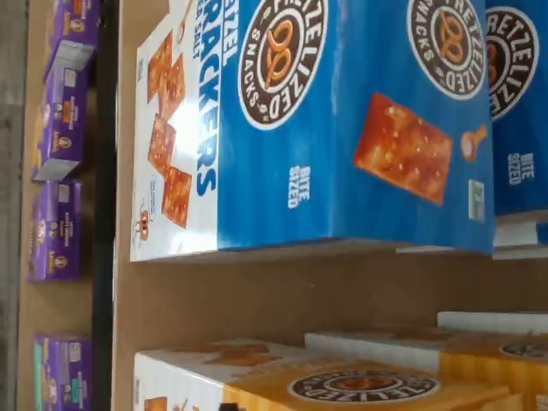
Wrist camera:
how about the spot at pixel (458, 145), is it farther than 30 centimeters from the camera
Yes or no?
No
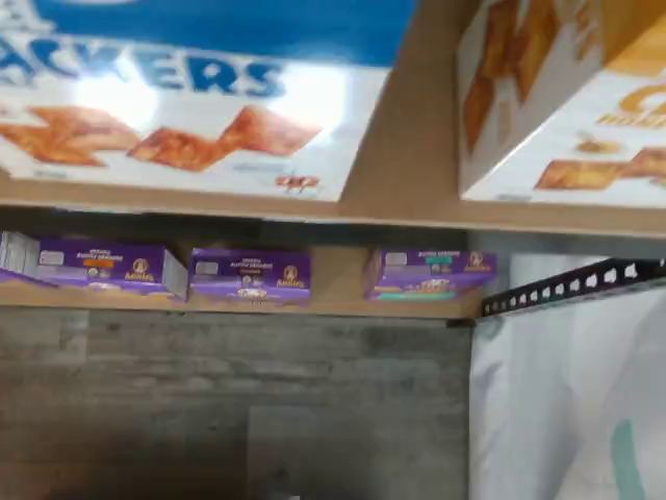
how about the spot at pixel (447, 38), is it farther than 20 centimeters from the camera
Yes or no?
Yes
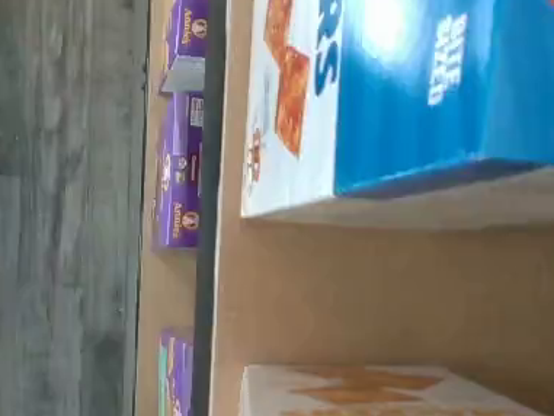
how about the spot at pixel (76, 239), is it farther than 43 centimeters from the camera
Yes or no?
Yes
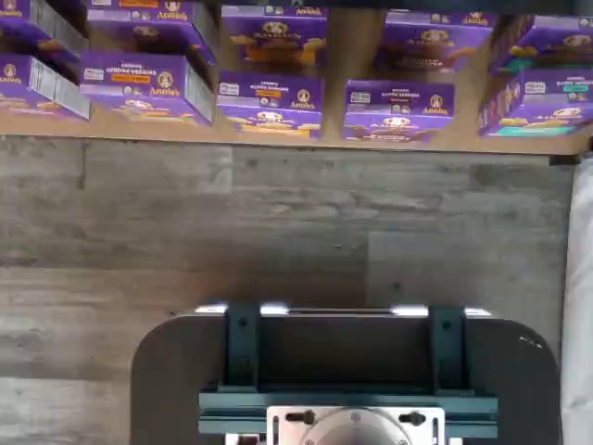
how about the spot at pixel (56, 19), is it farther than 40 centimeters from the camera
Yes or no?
Yes
